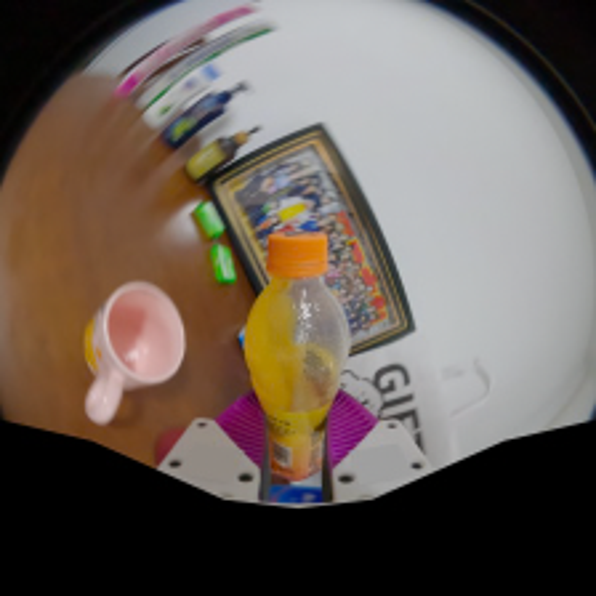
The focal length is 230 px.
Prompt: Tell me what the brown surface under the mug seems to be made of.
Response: The brown surface seems to be made of wood.

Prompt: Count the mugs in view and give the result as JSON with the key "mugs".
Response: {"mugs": 1}

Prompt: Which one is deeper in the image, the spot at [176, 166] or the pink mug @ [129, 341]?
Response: The spot at [176, 166].

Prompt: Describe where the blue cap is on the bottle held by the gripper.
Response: The cap on top of the held bottle is orange, not blue.

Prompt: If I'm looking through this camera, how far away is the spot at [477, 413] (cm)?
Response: 61.0 centimetres.

